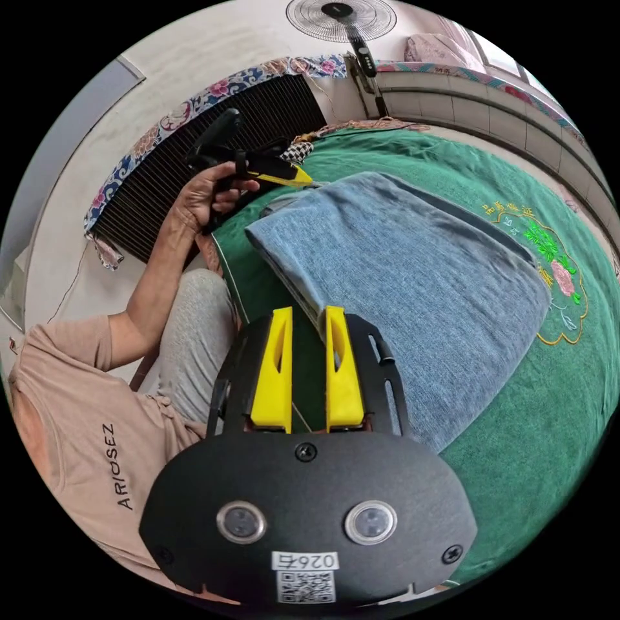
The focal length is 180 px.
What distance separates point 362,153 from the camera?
1.535ft

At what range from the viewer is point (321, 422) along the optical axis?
0.659ft

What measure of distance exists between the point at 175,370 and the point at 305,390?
0.797ft

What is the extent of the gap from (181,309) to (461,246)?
1.553ft

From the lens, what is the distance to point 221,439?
4.6cm

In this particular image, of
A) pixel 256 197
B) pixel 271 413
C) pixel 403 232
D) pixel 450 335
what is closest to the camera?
pixel 271 413

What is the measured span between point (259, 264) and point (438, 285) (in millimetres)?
329

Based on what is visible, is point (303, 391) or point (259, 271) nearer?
point (303, 391)

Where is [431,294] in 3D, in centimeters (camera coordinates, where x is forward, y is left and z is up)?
(19.3, -14.4, 2.5)

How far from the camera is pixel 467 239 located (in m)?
0.194

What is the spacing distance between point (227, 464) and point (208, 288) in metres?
0.342

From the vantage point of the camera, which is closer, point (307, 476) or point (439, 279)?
point (307, 476)

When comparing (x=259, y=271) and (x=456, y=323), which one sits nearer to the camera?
(x=456, y=323)

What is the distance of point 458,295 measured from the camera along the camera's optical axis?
0.596 ft

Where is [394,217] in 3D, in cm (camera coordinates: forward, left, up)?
(24.9, -13.0, 15.5)

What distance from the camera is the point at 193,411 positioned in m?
0.267

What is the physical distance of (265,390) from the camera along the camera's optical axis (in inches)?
2.76

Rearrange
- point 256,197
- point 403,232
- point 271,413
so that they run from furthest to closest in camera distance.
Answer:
point 256,197, point 403,232, point 271,413

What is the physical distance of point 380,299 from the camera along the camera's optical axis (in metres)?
0.208

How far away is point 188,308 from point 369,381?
1.095 ft

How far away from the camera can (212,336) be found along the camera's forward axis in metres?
0.305

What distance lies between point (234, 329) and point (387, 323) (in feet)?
0.945

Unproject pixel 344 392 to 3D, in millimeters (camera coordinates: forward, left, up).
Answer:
(70, -13, -31)
